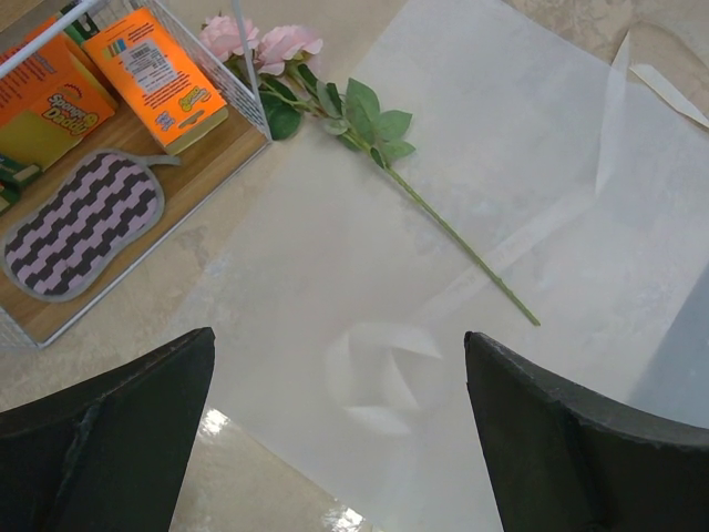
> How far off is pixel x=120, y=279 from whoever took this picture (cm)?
41.7 cm
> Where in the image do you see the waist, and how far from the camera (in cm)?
I'd need a view that shows the waist, and this one doesn't.
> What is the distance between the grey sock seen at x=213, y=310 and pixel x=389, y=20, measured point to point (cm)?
I can't find the grey sock in this picture.
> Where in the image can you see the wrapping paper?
x=576, y=222
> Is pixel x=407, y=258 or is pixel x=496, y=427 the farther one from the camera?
pixel x=407, y=258
